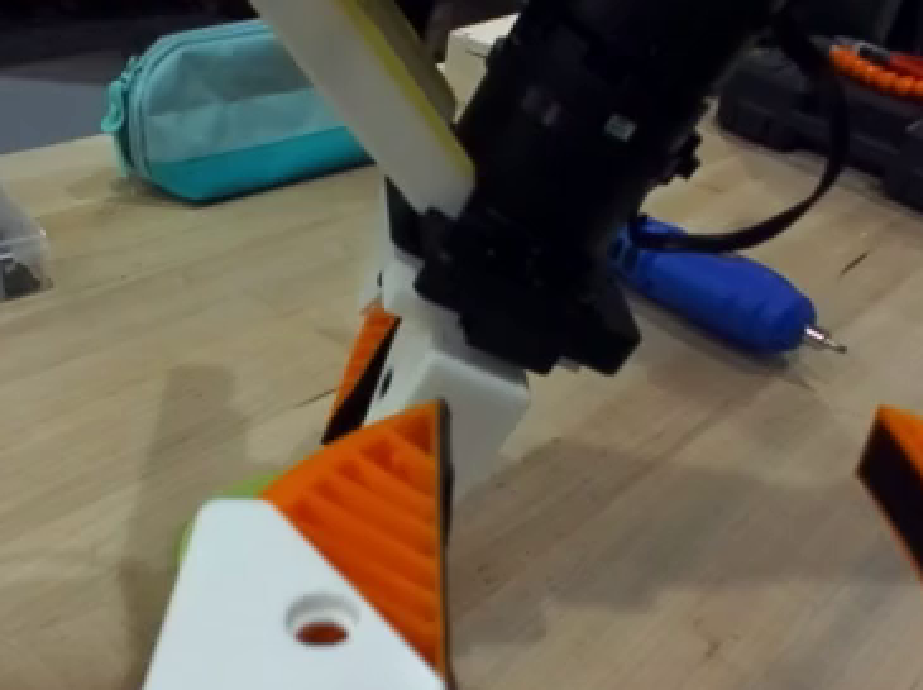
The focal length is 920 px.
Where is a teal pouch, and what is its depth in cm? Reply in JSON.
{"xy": [231, 107], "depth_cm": 57.3}
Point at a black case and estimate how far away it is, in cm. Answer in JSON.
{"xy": [901, 122], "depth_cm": 72.5}
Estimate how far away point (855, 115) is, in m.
0.749
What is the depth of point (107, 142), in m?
0.636
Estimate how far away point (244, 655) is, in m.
0.105
